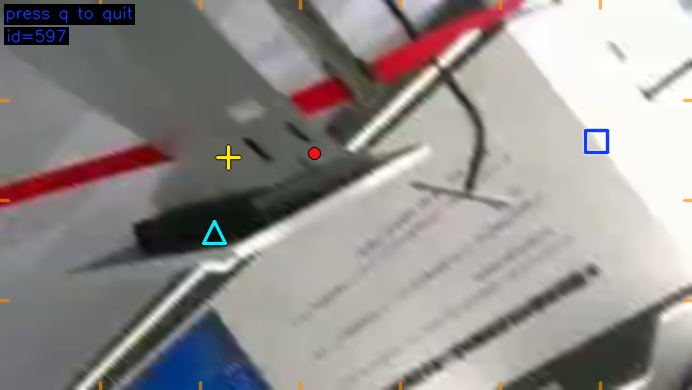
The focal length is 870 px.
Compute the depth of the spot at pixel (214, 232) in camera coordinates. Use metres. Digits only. 1.14
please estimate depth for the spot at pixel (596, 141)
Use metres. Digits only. 5.35
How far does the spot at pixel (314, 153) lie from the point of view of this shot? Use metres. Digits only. 1.25
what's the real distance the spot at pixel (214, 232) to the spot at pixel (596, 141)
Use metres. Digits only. 4.51
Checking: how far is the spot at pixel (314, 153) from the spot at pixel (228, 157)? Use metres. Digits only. 0.14
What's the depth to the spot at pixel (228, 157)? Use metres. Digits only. 1.17
